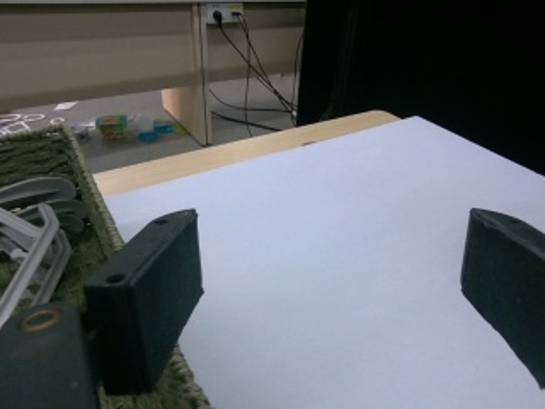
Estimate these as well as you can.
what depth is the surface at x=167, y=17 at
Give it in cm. The surface at x=167, y=17 lies at roughly 155.7 centimeters from the camera.
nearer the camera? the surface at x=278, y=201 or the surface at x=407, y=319 Of the surface at x=407, y=319 and the surface at x=278, y=201, the one nearer the lens is the surface at x=407, y=319.
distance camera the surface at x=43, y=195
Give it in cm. The surface at x=43, y=195 has a depth from the camera of 36.7 centimeters.
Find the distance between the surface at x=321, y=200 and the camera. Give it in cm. The photo places the surface at x=321, y=200 at a depth of 47.6 centimeters.
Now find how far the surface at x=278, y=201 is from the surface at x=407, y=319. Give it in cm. The distance of the surface at x=407, y=319 from the surface at x=278, y=201 is about 21.2 centimeters.
